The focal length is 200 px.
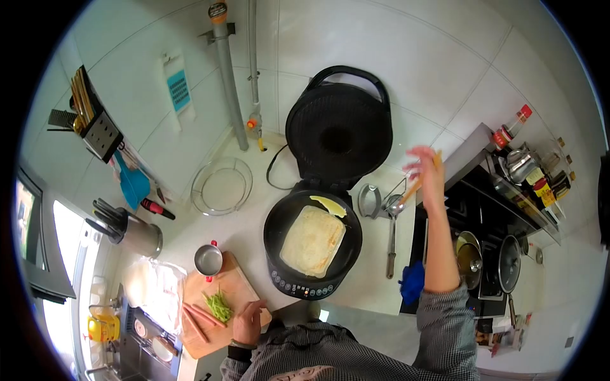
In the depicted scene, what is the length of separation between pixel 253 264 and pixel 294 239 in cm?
18.2

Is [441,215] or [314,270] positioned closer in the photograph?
[441,215]

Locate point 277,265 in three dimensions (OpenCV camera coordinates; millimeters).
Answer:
(-125, 212, 607)

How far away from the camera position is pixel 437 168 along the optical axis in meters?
0.33

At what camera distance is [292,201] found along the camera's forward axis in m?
0.70

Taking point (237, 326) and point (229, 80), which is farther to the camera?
point (229, 80)

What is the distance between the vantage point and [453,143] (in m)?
0.54

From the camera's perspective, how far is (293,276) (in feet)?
1.96

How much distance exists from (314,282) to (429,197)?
437 mm

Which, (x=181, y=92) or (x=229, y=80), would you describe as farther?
(x=229, y=80)

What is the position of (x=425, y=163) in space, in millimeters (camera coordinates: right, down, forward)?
(219, -74, 343)

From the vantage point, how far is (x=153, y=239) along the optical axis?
60.1 cm

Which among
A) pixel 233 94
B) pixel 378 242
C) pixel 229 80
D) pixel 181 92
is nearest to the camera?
pixel 181 92

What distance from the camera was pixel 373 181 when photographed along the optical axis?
843 millimetres

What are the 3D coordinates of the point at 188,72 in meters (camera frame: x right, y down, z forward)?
(-0.389, -0.394, 0.407)

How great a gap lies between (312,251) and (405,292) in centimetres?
41.5

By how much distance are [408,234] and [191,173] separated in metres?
0.93

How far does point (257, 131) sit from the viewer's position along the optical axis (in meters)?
0.73

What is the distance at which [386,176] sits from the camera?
82.9 cm

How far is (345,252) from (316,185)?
0.880 feet

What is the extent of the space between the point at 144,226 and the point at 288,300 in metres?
0.69

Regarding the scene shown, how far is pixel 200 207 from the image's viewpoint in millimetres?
692

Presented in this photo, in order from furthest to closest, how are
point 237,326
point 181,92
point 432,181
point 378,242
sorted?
1. point 378,242
2. point 181,92
3. point 237,326
4. point 432,181
